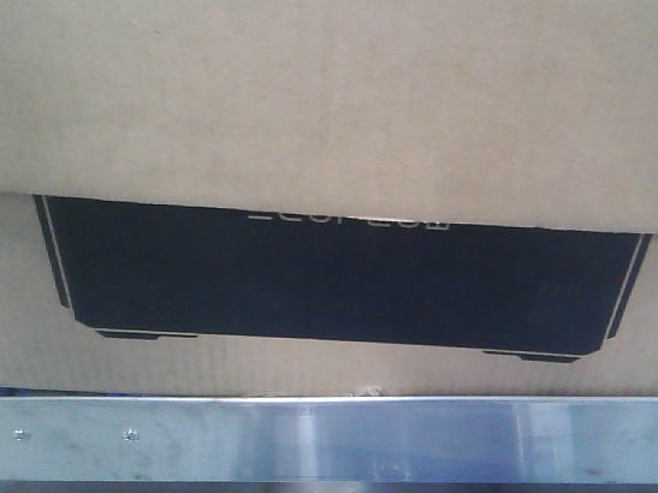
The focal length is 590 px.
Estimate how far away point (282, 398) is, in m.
0.295
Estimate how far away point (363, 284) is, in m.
0.262
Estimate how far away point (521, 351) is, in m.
0.283
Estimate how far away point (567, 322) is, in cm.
27.4
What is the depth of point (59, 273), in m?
0.258
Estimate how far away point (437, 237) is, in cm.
25.0
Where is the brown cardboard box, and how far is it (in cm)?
(188, 209), 24.2 cm
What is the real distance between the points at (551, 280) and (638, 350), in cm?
6.2
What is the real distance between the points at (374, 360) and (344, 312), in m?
0.032
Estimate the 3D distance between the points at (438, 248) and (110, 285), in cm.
14.6
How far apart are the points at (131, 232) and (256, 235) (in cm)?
5.2
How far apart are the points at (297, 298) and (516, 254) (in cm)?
9.9
